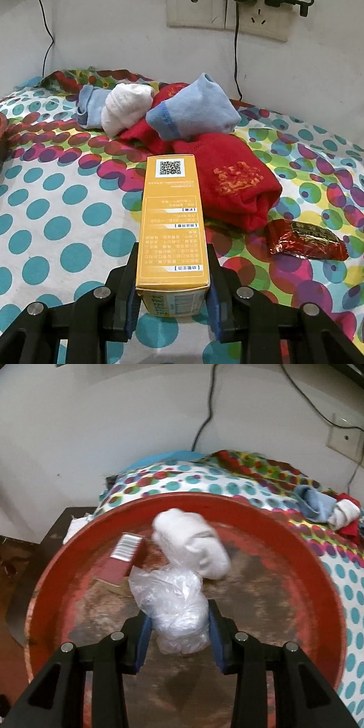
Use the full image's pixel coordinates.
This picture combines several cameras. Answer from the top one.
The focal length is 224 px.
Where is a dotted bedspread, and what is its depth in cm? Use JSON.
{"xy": [35, 237], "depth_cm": 15.6}
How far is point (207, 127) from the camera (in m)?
0.182
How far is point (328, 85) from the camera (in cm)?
22.9
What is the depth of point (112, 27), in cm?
28.8
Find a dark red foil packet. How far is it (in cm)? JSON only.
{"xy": [305, 241], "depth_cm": 13.4}
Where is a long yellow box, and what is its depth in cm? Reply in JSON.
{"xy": [172, 222], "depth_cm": 10.3}
